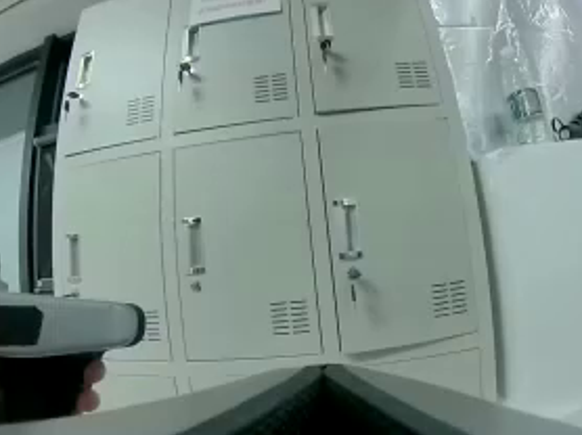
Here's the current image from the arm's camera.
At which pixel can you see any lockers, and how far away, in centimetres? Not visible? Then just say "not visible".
x=252, y=174, 58.1 cm
